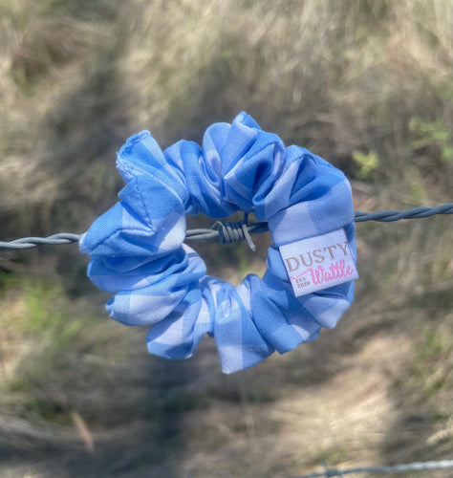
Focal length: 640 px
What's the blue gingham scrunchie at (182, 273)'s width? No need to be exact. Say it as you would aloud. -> Ten centimetres.
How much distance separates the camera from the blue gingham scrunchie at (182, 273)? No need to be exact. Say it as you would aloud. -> Twenty-five centimetres.
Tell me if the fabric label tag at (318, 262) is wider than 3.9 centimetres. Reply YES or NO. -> NO.
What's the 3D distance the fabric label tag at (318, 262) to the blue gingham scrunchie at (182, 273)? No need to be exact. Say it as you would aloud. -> Five centimetres.
